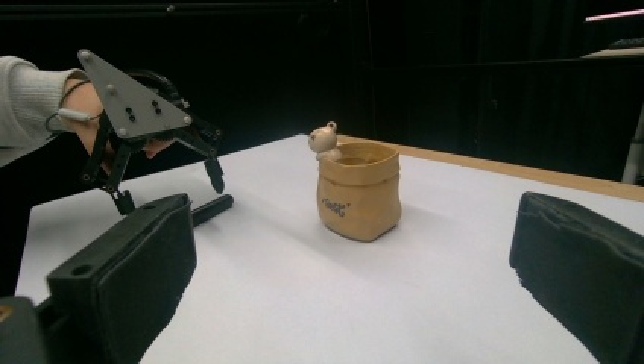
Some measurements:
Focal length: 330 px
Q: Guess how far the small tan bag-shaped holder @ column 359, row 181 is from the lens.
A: 28.7 centimetres
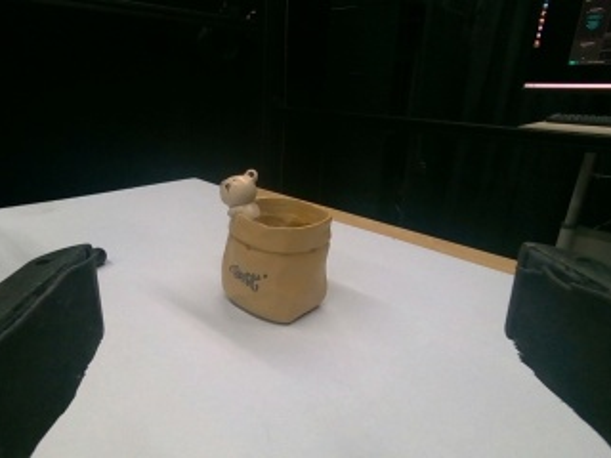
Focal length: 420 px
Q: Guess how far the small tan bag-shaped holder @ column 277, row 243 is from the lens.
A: 28.6 centimetres
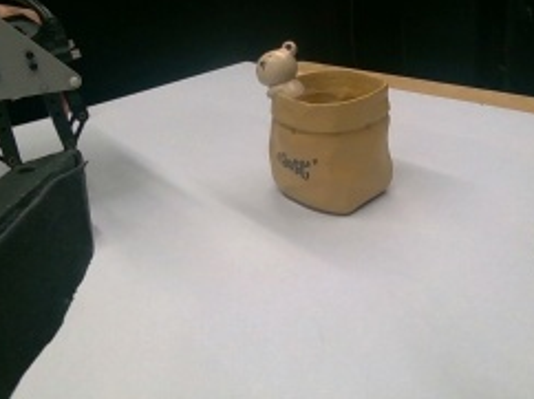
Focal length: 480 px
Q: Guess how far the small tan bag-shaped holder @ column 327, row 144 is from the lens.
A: 29.2 centimetres
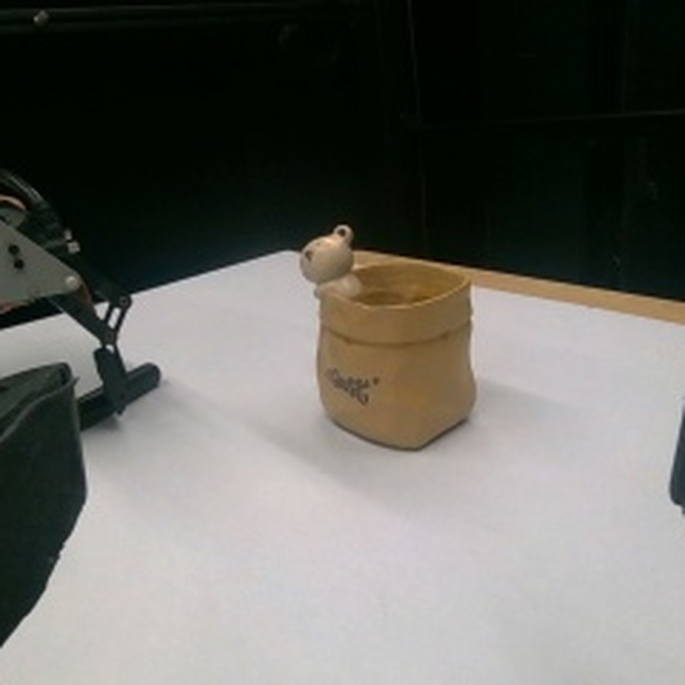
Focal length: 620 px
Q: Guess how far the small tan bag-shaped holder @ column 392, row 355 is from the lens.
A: 29.2 centimetres
